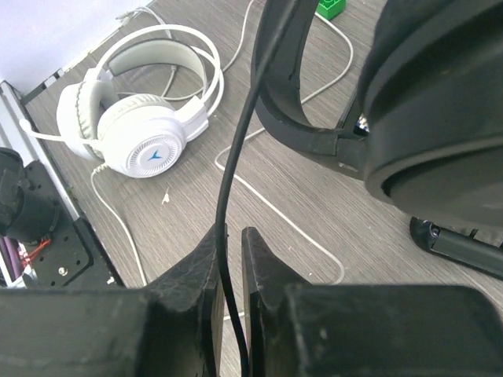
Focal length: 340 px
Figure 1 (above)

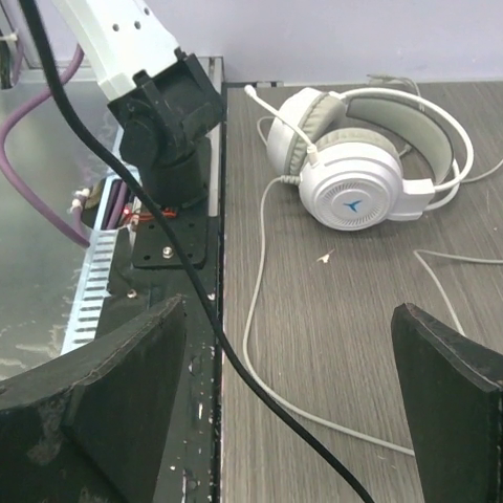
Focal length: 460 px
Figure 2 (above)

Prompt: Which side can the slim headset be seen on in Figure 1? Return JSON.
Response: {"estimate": "left"}

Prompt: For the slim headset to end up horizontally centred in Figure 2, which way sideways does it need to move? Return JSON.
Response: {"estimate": "left"}

